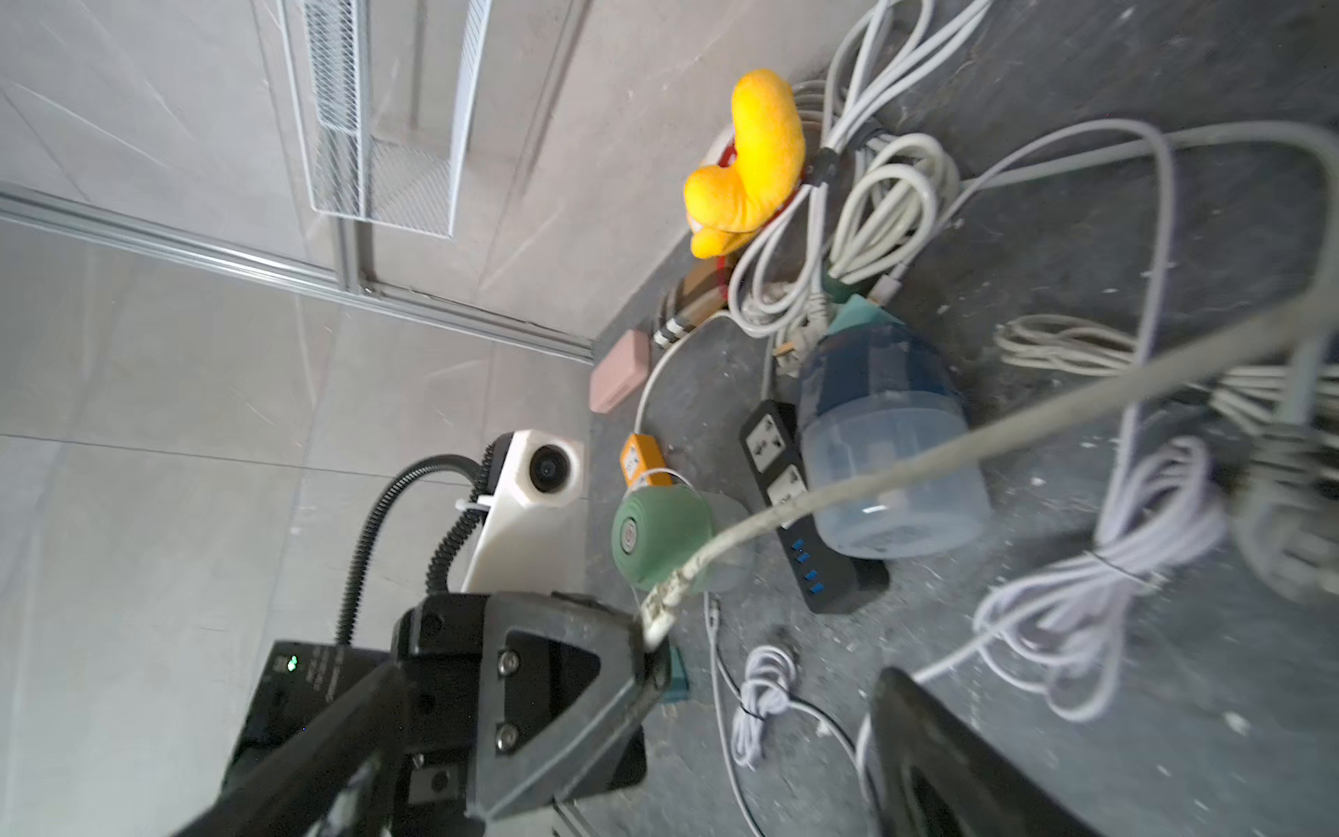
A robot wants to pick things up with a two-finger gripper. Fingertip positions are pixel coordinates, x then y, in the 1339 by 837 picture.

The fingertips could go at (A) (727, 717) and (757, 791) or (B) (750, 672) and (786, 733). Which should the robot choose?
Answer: B

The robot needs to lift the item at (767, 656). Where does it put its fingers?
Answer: [[746, 647], [785, 773]]

